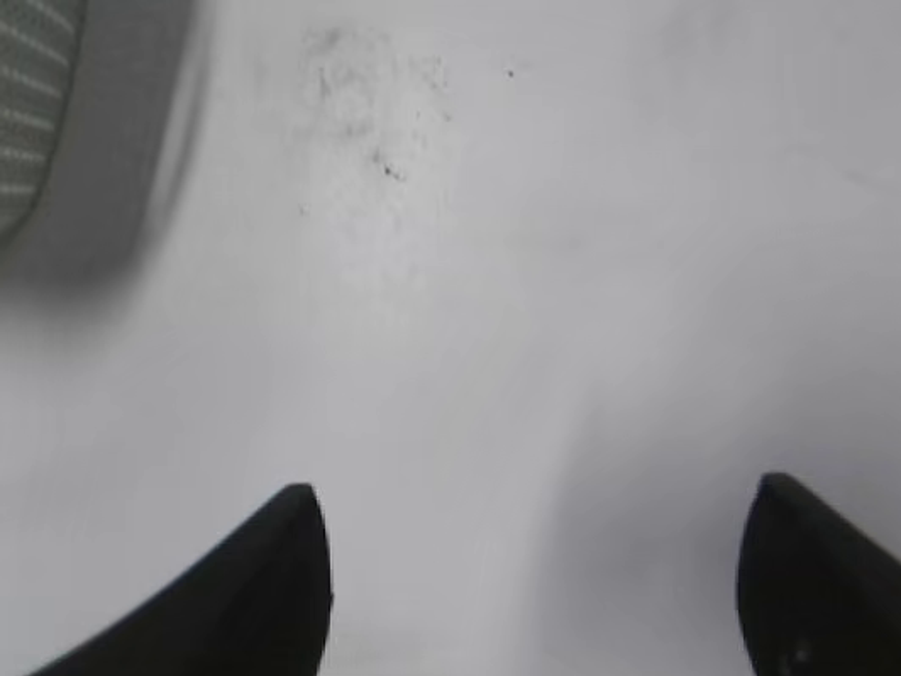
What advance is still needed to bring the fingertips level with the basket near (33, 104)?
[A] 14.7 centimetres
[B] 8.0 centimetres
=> [A]
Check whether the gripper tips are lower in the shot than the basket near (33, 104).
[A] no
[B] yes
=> [B]
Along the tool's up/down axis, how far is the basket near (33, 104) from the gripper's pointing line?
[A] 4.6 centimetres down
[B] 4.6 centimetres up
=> [B]
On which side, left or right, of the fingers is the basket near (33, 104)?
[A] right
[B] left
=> [B]
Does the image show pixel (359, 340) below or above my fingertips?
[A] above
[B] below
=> [A]
